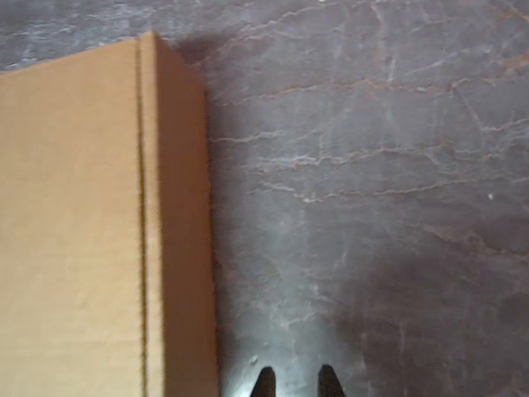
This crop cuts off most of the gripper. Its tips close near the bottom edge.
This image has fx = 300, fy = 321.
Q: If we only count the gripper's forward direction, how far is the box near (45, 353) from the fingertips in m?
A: 0.013
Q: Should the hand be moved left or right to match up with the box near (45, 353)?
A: left
